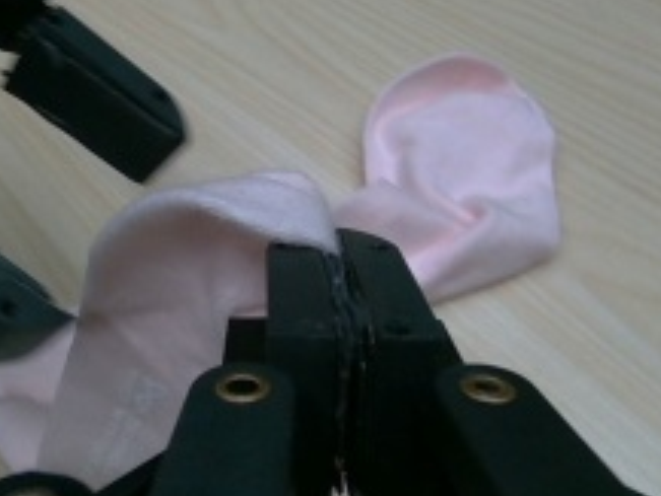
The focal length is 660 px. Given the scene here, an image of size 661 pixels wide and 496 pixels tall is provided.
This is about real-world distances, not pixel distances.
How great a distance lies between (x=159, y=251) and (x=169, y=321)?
0.016 m

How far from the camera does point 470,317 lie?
234 millimetres

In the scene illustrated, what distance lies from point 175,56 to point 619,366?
0.751 feet

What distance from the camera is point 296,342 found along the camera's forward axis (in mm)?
77

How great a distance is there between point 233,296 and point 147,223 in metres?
0.019

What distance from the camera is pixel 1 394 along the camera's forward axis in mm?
204

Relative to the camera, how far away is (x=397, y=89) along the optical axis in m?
0.276

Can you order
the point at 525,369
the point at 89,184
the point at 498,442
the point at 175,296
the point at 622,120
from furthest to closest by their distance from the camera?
1. the point at 622,120
2. the point at 89,184
3. the point at 525,369
4. the point at 175,296
5. the point at 498,442

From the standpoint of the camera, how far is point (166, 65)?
0.306 m

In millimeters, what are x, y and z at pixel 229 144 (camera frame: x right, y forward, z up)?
(-43, 277, 44)

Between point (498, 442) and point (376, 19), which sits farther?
point (376, 19)

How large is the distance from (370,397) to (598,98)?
267 millimetres

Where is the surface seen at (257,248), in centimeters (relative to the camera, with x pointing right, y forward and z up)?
(-1.2, 10.7, 0.0)

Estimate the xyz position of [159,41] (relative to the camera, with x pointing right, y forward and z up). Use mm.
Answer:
(-84, 317, 101)

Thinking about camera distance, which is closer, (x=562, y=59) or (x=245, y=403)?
(x=245, y=403)

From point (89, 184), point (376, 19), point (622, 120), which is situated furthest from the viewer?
point (376, 19)

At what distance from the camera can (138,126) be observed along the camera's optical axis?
14.5 cm

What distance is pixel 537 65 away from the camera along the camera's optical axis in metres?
0.315

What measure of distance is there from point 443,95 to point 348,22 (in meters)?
0.083

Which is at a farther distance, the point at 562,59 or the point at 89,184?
the point at 562,59

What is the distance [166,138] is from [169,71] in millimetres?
171

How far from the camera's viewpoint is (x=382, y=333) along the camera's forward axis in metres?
0.077

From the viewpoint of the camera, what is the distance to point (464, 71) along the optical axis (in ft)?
0.922
